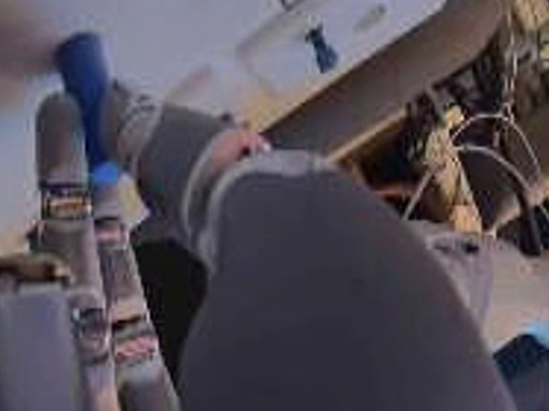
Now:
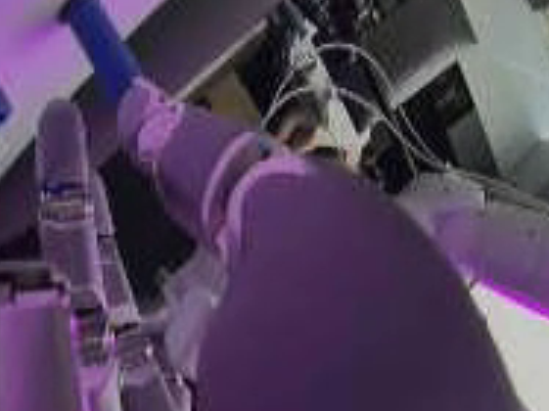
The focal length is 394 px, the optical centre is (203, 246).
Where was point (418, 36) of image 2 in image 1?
out of view
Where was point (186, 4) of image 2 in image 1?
[394, 55]
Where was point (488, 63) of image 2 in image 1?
out of view
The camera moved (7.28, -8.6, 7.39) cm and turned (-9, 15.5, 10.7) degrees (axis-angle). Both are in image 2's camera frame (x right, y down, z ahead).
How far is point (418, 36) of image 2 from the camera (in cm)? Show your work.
Match in image 1: out of view, so can't triangulate
Estimated depth ≈ 128.8 cm
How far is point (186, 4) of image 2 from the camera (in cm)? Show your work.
Match in image 1: (394, 55)
Lens distortion: too large to triangulate
Estimated depth ≈ 28.7 cm
